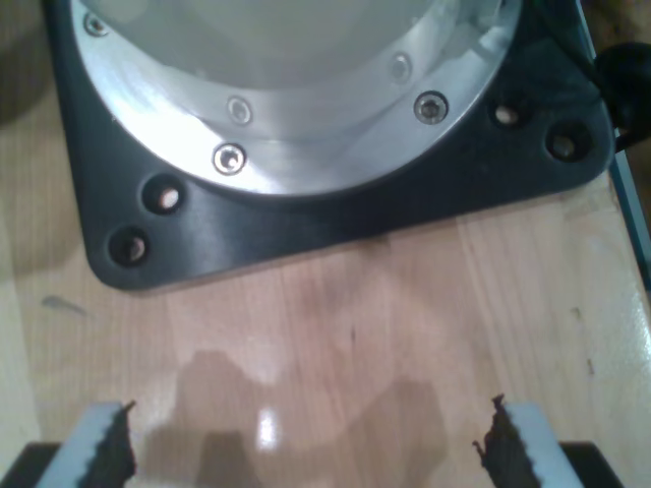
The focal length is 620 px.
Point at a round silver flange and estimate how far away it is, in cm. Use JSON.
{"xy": [306, 122], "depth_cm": 15.6}
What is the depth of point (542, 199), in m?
0.167
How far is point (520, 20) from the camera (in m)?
0.167
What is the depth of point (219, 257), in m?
0.169
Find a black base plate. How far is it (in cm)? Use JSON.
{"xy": [336, 218], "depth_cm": 16.7}
